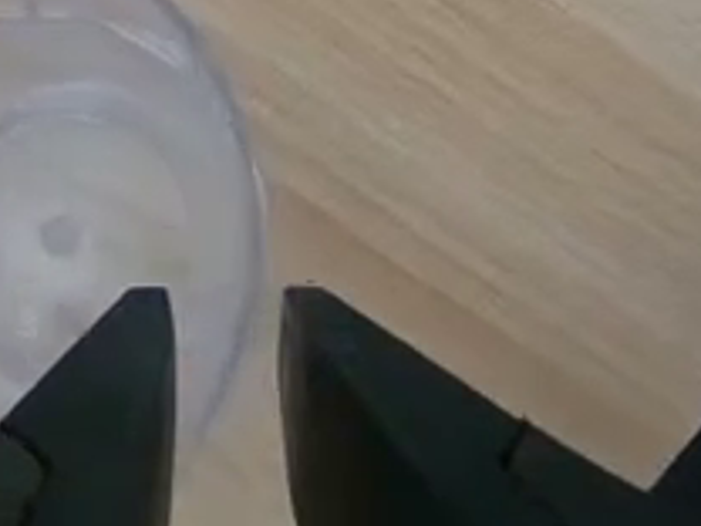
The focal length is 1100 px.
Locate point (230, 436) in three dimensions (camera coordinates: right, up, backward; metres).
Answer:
(-0.021, -0.030, -0.193)

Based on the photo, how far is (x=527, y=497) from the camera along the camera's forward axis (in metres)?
0.07

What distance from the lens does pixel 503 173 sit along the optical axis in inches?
7.57

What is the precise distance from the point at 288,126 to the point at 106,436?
126 millimetres

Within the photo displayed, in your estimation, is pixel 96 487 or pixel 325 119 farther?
pixel 325 119

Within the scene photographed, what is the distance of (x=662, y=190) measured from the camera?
0.19 meters

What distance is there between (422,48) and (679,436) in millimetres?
74

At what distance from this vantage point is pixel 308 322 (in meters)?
0.10

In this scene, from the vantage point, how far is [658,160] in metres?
0.19

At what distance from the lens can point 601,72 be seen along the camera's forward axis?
0.19 m

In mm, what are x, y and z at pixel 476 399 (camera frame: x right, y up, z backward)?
(9, -10, -86)

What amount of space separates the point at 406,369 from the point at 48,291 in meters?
0.12

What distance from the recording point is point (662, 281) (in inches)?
7.48

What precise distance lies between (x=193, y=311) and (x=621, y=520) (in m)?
0.13

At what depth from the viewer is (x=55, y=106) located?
0.20 m

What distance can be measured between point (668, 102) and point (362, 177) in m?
0.05

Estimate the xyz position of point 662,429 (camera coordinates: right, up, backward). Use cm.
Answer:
(4.8, -2.6, -18.8)

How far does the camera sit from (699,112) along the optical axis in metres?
0.19

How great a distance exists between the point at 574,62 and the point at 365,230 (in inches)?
1.77

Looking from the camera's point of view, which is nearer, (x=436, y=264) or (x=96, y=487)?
(x=96, y=487)
